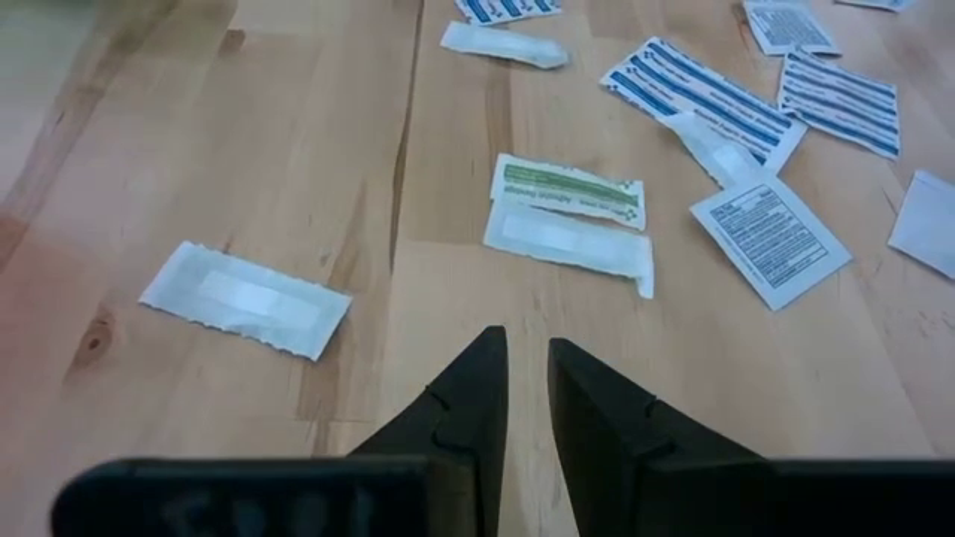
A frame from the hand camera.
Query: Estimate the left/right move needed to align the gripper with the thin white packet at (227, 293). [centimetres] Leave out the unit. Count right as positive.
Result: -9.0
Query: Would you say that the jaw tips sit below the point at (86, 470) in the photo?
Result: no
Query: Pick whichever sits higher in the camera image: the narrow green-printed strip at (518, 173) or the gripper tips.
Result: the narrow green-printed strip at (518, 173)
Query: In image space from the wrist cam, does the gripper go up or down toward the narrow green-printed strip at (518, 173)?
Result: up
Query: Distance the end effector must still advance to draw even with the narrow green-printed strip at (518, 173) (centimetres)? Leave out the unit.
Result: 9.8
